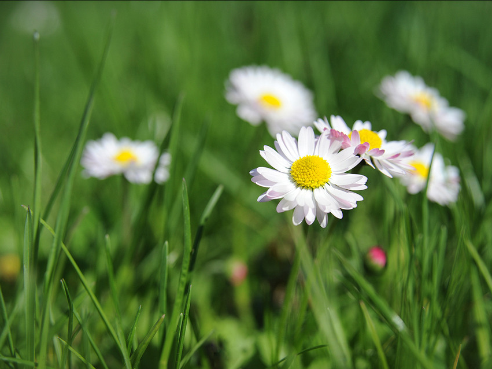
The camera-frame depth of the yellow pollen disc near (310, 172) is 0.094 metres.
